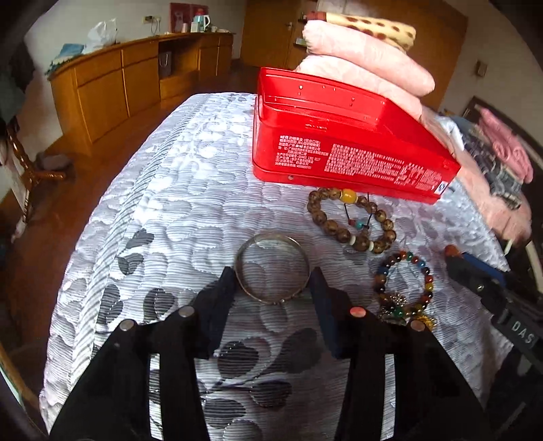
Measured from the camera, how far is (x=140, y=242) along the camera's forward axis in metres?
0.13

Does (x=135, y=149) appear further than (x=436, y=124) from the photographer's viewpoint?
Yes

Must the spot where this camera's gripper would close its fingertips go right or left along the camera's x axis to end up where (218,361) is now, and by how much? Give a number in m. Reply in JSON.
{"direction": "left", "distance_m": 0.028}

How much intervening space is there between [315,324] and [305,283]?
0.03 meters

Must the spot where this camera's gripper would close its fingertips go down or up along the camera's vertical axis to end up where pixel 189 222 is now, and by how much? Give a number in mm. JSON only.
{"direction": "up", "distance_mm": 35}

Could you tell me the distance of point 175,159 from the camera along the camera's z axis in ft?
0.62

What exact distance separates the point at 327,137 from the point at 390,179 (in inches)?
3.45

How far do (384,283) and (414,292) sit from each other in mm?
38

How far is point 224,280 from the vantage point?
0.10m

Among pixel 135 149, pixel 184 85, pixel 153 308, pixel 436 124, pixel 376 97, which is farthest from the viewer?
pixel 184 85

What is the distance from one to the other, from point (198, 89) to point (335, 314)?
7.449 ft

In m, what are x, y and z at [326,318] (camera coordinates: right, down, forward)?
(0.023, 0.041, 0.081)

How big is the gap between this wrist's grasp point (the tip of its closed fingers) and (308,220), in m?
0.06

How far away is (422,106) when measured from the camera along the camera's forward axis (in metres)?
0.73

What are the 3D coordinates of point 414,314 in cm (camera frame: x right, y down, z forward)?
(10.1, 6.6, 11.4)

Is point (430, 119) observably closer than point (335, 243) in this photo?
No

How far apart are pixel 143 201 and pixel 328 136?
15.8cm

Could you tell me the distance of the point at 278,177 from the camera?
182mm

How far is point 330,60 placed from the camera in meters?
0.70

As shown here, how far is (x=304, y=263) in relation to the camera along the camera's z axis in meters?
0.14

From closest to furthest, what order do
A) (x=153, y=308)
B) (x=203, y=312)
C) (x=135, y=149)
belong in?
(x=203, y=312) < (x=153, y=308) < (x=135, y=149)

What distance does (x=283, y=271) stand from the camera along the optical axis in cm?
13.2

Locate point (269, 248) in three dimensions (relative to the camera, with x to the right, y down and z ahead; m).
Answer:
(-0.003, 0.017, 0.141)

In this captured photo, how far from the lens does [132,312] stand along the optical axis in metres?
0.10

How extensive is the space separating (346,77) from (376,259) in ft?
3.00

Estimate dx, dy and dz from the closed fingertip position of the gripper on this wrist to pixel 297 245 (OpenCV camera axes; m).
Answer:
(0.017, -0.019, 0.013)

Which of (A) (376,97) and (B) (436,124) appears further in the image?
(B) (436,124)
